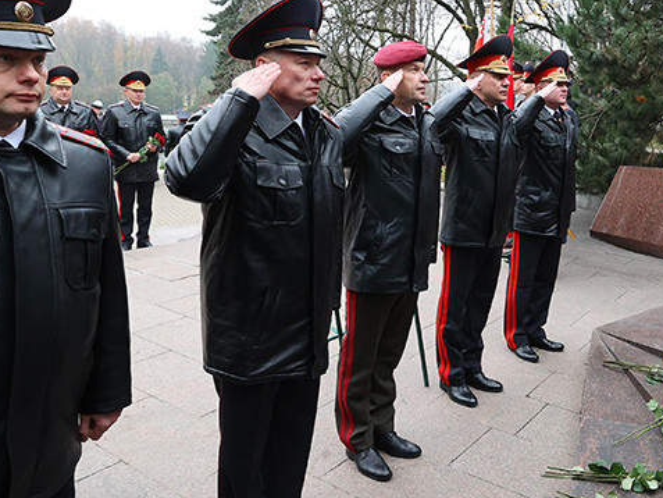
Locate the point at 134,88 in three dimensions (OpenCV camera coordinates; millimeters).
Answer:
(-2684, -2218, 9736)

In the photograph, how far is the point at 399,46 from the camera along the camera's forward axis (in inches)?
131

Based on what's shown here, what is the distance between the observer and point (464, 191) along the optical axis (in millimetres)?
4176

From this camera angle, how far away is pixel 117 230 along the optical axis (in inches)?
82.0

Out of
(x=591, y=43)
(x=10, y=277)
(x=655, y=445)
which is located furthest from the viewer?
(x=591, y=43)

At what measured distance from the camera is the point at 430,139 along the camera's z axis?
344cm

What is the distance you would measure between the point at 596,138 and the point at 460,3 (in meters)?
7.66

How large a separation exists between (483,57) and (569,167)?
1427mm

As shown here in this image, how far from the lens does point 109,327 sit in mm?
2011

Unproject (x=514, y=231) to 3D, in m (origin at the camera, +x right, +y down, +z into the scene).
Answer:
(1.38, -0.13, 4.93)

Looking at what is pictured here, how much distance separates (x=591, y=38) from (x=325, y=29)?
625 cm

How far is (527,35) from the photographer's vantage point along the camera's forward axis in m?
14.9

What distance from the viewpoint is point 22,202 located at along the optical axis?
1691 mm

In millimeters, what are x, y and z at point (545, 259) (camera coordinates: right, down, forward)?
(1661, 80, 5037)

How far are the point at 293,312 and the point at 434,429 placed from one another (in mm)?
1755

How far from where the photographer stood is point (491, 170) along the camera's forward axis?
4194mm

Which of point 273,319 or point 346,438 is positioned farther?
point 346,438

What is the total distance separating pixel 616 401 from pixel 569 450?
1.68 feet

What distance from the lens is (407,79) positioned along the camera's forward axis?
328 centimetres

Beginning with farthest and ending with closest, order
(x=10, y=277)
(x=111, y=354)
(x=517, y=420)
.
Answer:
(x=517, y=420)
(x=111, y=354)
(x=10, y=277)

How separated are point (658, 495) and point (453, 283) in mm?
1800

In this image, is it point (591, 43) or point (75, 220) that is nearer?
point (75, 220)

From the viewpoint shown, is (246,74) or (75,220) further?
(246,74)
